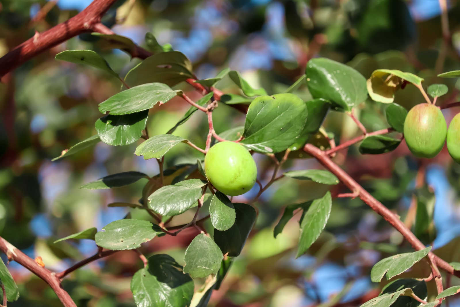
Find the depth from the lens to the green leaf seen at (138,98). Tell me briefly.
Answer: Maybe 0.345 m.
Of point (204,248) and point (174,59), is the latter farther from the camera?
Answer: Yes
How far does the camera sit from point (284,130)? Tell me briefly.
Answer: The depth is 0.351 m.
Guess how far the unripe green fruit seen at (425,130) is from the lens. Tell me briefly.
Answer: Estimated at 0.351 m.
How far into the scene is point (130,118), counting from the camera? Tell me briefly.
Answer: About 0.351 m from the camera.
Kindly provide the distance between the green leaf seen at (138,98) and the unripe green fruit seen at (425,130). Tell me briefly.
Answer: 0.150 m or so.
